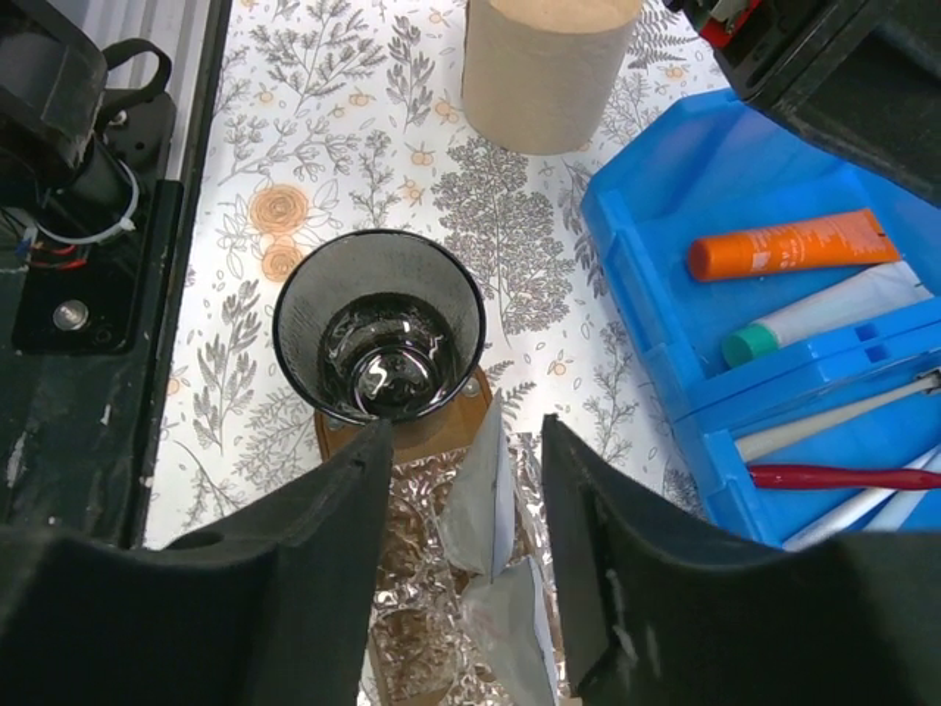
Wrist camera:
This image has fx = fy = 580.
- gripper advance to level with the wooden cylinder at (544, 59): 10.6 inches
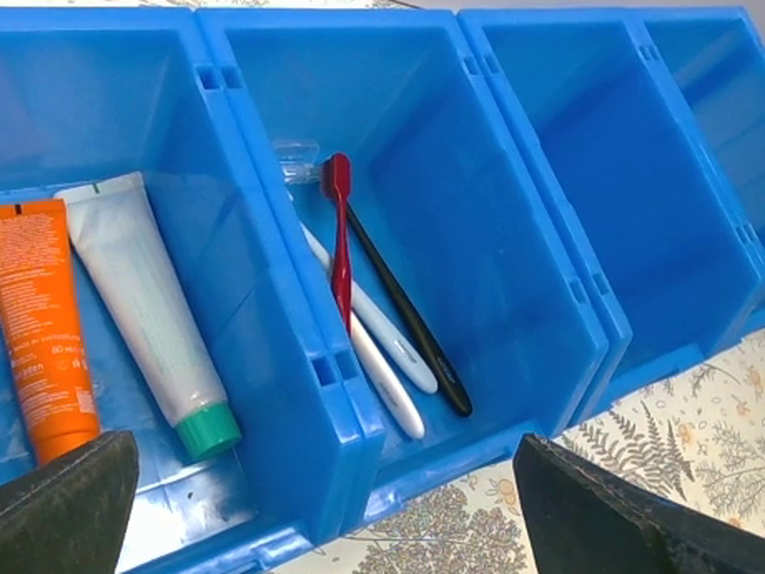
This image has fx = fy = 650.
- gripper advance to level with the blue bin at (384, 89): 10.9 inches
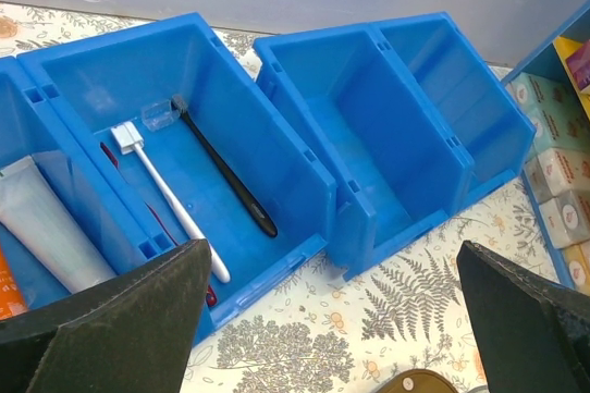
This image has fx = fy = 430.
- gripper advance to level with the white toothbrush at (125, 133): 8.9 inches
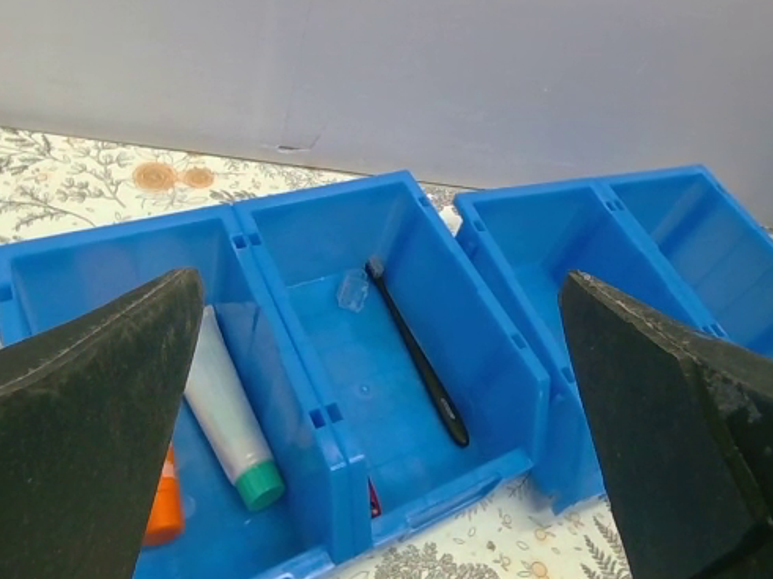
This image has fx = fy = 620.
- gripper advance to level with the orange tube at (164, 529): 0.2 inches
